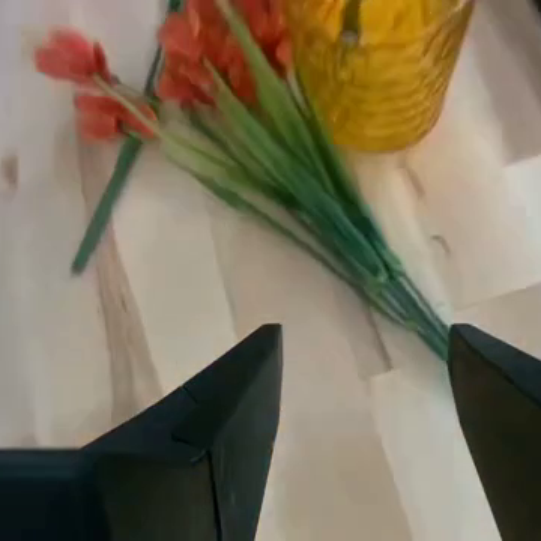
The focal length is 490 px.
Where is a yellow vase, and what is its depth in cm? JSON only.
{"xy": [374, 53], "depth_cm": 16.4}
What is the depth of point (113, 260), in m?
0.219
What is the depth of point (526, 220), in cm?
20.3
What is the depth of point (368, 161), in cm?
22.1
